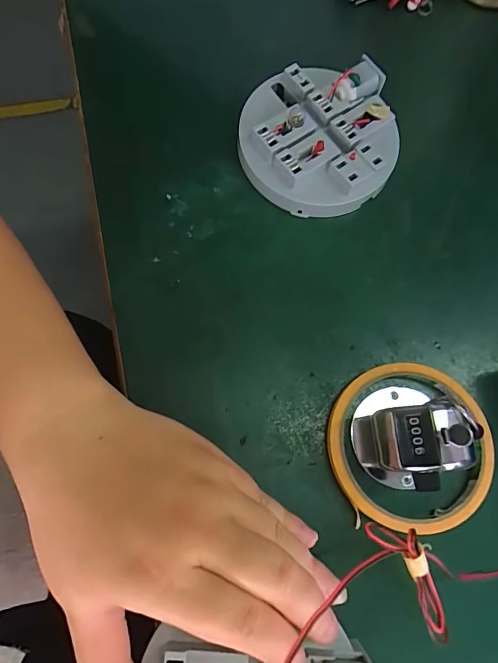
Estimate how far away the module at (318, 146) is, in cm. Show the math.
Edges: (318, 67), (318, 218)
Actual size ≈ 9.8 cm
Size in pixels = 218 - 67 = 151 px
Focal length ≈ 420 px
Distance = focal length × actual size / size in pixels = 420 × 9.8 / 151 = 27.3 cm
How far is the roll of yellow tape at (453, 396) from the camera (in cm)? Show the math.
Edges: (406, 362), (406, 532)
Actual size ≈ 9.4 cm
Size in pixels = 532 - 362 = 170 px
Distance = focal length × actual size / size in pixels = 420 × 9.4 / 170 = 23.2 cm
